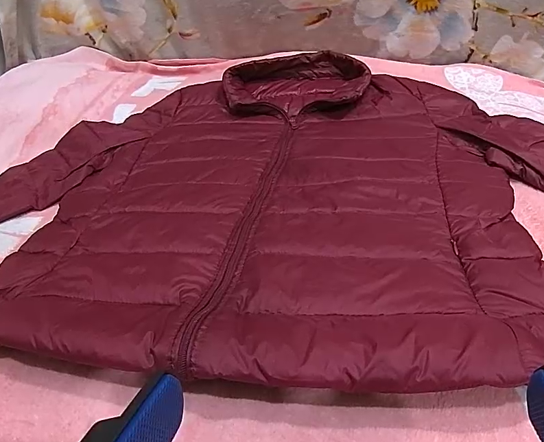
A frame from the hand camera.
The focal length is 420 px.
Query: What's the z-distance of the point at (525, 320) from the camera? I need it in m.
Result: 0.237
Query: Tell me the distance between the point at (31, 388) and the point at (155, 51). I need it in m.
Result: 0.725
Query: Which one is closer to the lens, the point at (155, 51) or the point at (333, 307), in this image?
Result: point at (333, 307)
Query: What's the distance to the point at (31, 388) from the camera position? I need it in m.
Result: 0.262
